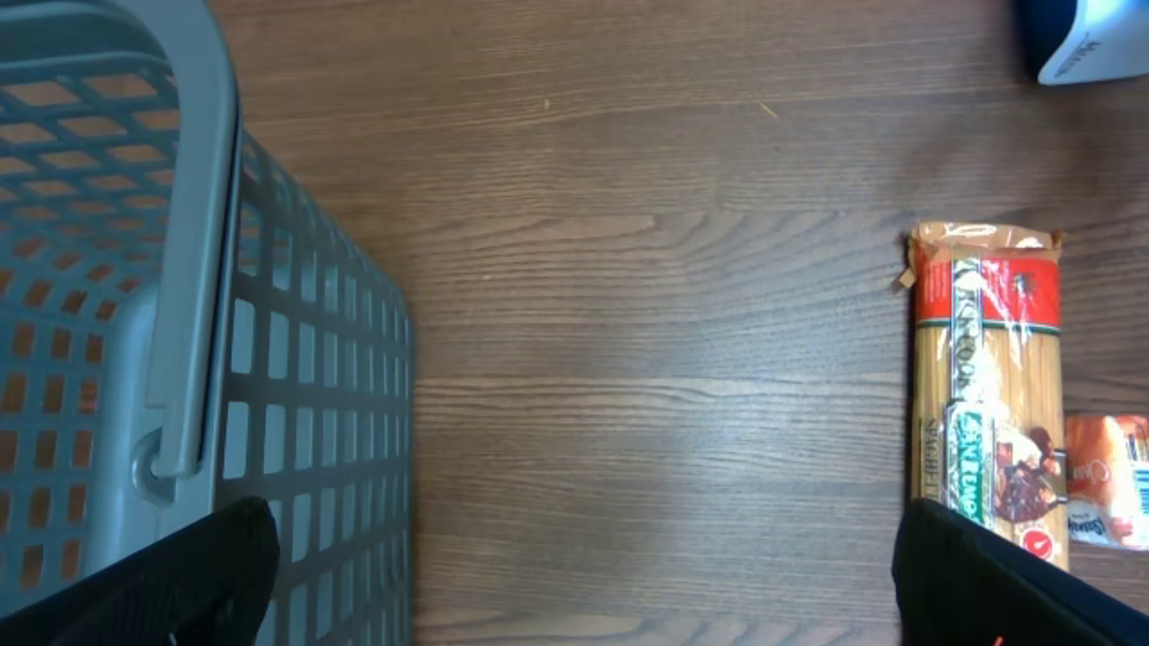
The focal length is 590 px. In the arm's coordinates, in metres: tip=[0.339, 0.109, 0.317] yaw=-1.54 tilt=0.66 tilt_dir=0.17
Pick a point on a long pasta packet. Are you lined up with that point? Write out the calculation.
Long pasta packet: at (988, 433)
Where the gripper would land if lowered straight down: (625, 465)
Error right in the picture ≈ 0.226 m
Error up in the picture ≈ 0.022 m
Picture right, in the arm's axes = (cos(yaw), sin(yaw)) = (cos(-1.54), sin(-1.54)) = (0.031, -1.000)
Picture up, in the arm's axes = (-sin(yaw), cos(yaw)) = (1.000, 0.031)
Move = error right × picture right + error up × picture up = 0.226 × (0.031, -1.000) + 0.022 × (1.000, 0.031) = (0.029, -0.225) m
Target = tip + move = (0.339, 0.109) + (0.029, -0.225) = (0.368, -0.116) m
Distance to move = √(0.029² + (-0.225)²) = 0.227 m
Lined up (within 0.02 m)? 0.227 ≥ 0.02, so no
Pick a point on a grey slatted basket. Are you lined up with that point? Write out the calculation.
Grey slatted basket: at (209, 357)
Where the gripper would land if lowered straight down: (625, 465)
Error right in the picture ≈ -0.107 m
Error up in the picture ≈ 0.036 m
Picture right, in the arm's axes = (cos(yaw), sin(yaw)) = (cos(-1.54), sin(-1.54)) = (0.031, -1.000)
Picture up, in the arm's axes = (-sin(yaw), cos(yaw)) = (1.000, 0.031)
Move = error right × picture right + error up × picture up = -0.107 × (0.031, -1.000) + 0.036 × (1.000, 0.031) = (0.033, 0.108) m
Target = tip + move = (0.339, 0.109) + (0.033, 0.108) = (0.372, 0.217) m
Distance to move = √(0.033² + 0.108²) = 0.113 m
Lined up (within 0.02 m)? 0.113 ≥ 0.02, so no
